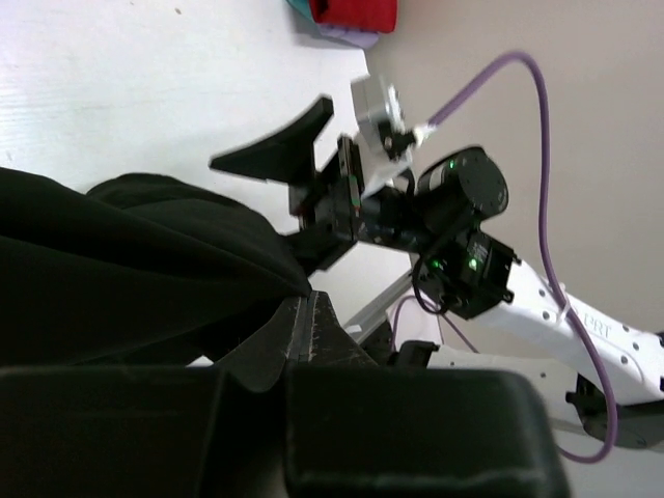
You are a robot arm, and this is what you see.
What depth does the camera see the spot at (x=342, y=147) at? Round it. Answer in a sentence. -> I'd estimate 33 cm.
Which one is more in the foreground, the spot at (x=589, y=357) or the spot at (x=20, y=439)? Answer in a sentence. -> That would be the spot at (x=20, y=439).
Tell which is farther away: the spot at (x=316, y=327) or the spot at (x=306, y=248). Answer in a sentence. -> I think the spot at (x=306, y=248).
Give me the range from the camera to the spot at (x=411, y=233). Round it. Tell me briefly. -> 36 cm, roughly.
Estimate the camera's range to the spot at (x=400, y=282). Round it. Answer in a sentence. -> The spot at (x=400, y=282) sits about 83 cm away.
